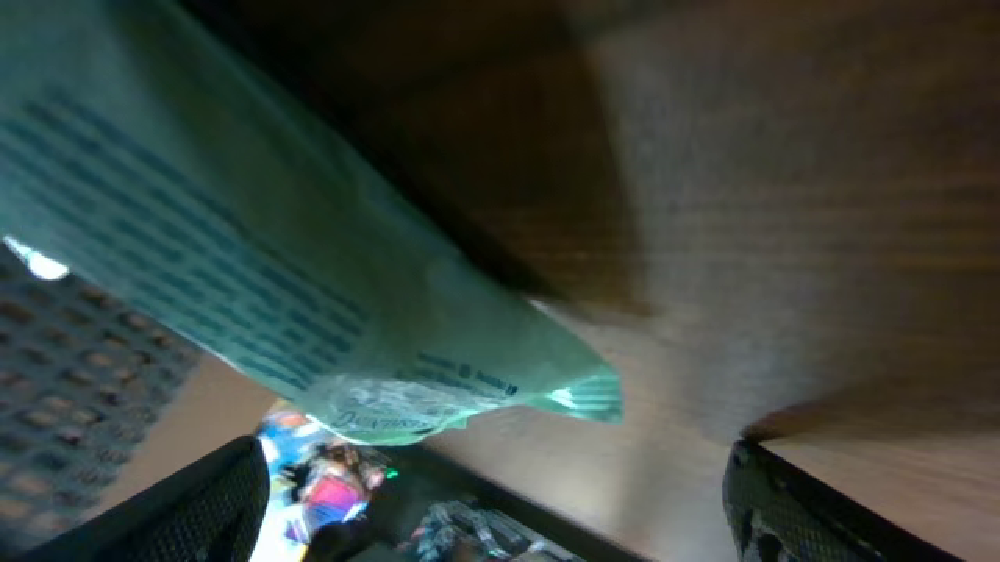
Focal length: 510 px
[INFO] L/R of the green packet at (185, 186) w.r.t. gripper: left
